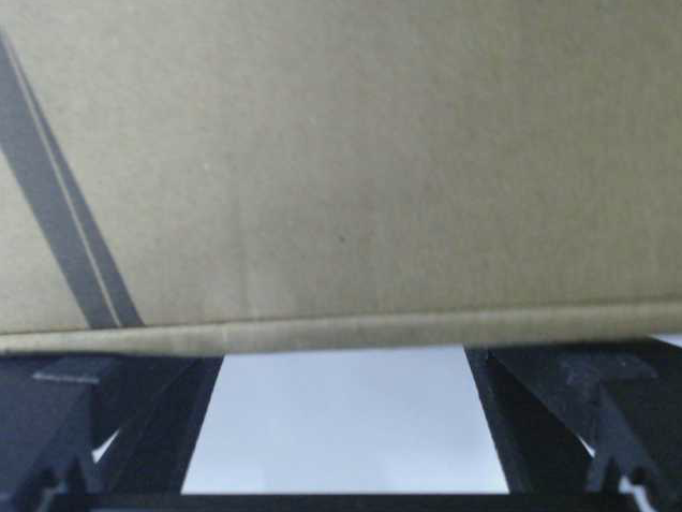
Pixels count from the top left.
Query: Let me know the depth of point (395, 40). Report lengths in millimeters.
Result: 83 millimeters, roughly.
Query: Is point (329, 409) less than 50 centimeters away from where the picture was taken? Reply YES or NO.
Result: YES
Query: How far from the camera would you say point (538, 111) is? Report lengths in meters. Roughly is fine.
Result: Roughly 0.09 meters.
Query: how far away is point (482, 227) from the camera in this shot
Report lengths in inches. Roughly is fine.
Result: I'd say 4 inches.
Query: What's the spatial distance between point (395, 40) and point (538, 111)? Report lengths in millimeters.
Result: Roughly 20 millimeters.
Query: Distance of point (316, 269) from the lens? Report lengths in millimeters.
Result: It's 93 millimeters away.
